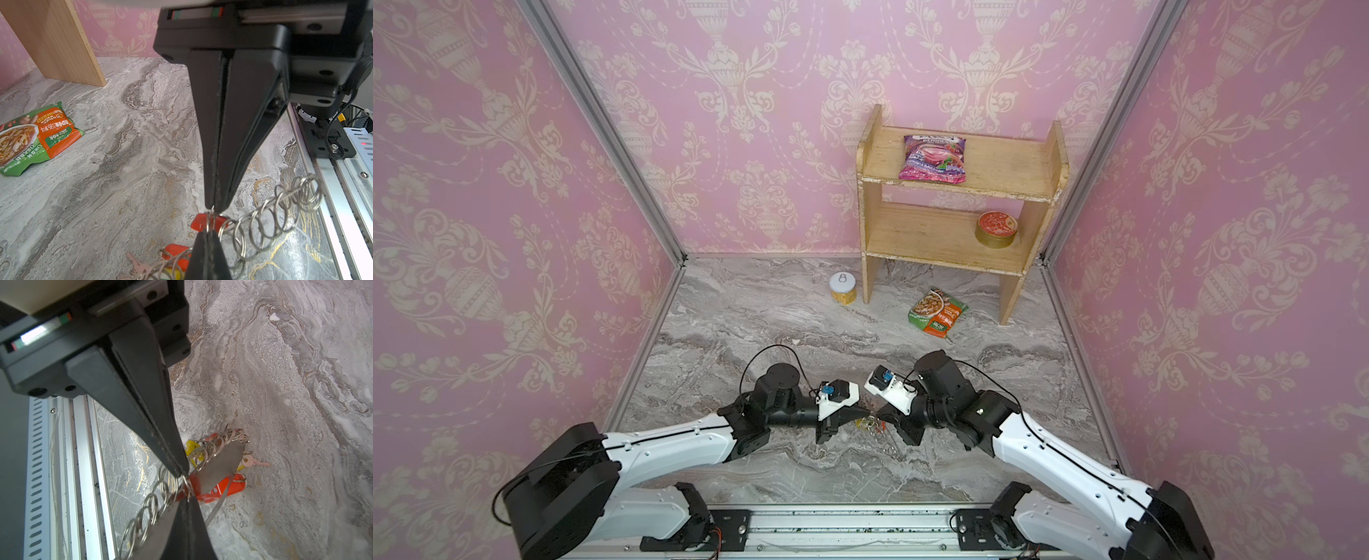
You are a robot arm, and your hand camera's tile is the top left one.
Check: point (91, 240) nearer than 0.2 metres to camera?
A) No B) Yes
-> A
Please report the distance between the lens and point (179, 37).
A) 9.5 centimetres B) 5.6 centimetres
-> A
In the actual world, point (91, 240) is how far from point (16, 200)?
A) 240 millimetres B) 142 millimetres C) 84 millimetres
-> B
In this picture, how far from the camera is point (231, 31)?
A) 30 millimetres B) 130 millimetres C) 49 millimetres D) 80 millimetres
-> D
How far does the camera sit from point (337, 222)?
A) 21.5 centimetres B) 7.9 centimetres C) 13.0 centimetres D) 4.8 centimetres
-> A
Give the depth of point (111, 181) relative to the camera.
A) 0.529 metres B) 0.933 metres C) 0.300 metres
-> C
